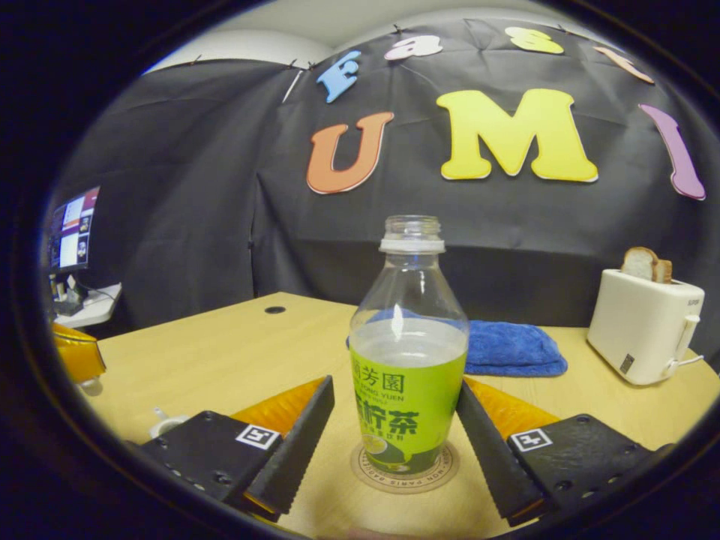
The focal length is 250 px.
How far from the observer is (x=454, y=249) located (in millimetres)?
553

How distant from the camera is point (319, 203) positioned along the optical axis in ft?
2.622

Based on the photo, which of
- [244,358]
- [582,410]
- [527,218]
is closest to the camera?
[582,410]

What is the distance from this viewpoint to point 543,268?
43.9 centimetres

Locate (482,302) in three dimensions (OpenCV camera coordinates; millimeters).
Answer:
(291, 84, 533)

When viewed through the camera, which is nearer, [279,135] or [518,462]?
[518,462]

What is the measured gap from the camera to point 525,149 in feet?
1.375

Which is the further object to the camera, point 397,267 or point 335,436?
point 335,436

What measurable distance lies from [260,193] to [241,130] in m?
0.330

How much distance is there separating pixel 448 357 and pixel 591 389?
282mm

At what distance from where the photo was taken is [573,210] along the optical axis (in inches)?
14.83

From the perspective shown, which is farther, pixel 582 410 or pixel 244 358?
pixel 244 358

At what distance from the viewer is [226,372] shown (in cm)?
28.7

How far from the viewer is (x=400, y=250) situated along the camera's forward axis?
11.5 centimetres

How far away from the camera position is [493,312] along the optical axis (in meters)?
0.517

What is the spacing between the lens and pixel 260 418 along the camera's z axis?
0.275 ft

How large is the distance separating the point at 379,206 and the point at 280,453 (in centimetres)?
67.9

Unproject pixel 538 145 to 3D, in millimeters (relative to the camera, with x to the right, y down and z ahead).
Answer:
(393, -351, 396)

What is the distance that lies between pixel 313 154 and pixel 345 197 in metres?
0.278

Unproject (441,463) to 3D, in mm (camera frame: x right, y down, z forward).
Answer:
(56, 166, 123)

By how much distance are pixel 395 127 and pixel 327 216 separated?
0.386 metres

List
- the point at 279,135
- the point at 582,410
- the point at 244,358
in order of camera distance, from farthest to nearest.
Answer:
1. the point at 279,135
2. the point at 244,358
3. the point at 582,410

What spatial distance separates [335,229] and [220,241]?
436 mm
